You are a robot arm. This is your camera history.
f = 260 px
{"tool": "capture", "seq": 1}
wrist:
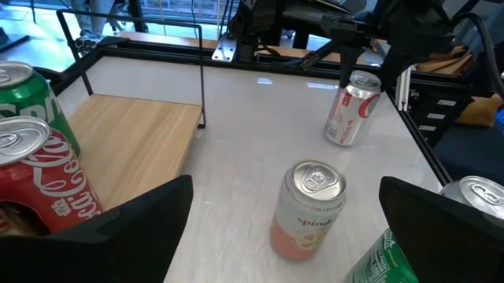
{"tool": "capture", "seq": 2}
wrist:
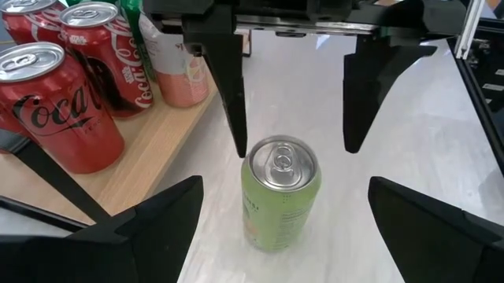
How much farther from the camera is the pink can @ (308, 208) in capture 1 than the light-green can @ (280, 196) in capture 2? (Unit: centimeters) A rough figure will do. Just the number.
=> 5
